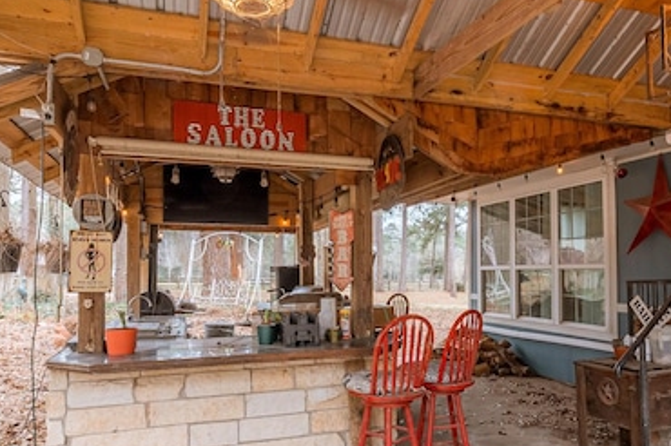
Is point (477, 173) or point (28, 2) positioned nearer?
point (28, 2)

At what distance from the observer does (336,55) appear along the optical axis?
12.5ft

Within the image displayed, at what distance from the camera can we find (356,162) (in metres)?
4.15

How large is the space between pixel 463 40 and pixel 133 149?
7.78ft

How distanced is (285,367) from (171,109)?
2005 millimetres

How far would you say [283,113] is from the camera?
13.4 feet

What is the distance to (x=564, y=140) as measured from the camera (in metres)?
4.74

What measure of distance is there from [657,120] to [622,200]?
1.23 metres

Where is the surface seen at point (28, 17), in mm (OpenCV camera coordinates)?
(-1770, -1174, 3293)

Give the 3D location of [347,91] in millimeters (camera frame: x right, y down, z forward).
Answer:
(102, -931, 3832)

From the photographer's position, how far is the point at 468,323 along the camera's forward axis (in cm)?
325

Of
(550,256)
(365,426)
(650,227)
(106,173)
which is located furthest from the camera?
(550,256)

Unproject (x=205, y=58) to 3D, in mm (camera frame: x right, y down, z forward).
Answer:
(-824, -1045, 3548)

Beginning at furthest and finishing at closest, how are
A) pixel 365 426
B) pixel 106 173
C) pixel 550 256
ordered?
pixel 550 256 > pixel 106 173 > pixel 365 426

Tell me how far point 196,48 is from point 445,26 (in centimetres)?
169

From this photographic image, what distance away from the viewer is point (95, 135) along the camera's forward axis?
3742 mm

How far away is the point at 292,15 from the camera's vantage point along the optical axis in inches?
143

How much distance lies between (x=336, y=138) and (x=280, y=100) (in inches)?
20.4

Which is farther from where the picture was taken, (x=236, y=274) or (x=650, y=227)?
(x=236, y=274)

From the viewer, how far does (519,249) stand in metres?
7.15

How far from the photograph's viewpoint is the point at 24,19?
3.29 metres

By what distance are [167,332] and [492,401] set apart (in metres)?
3.55
